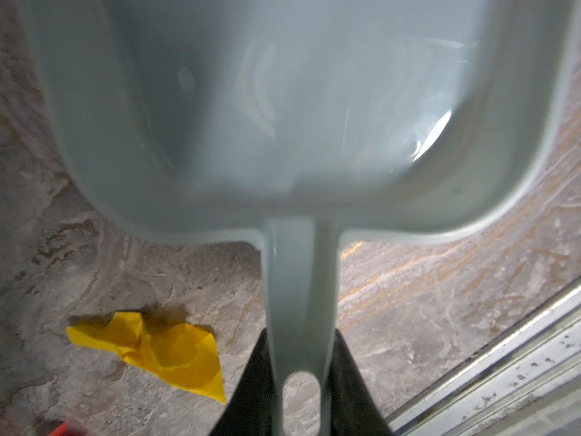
Between the spot at (278, 412) and the spot at (470, 330), what's the distance? I need it in cm.

approximately 11.2 cm

How far off is the spot at (167, 251) from the spot at (249, 330)? I need it in cm.

approximately 5.7 cm

Which one is more distant from the lens: the spot at (278, 412) or the spot at (171, 361)?

the spot at (171, 361)

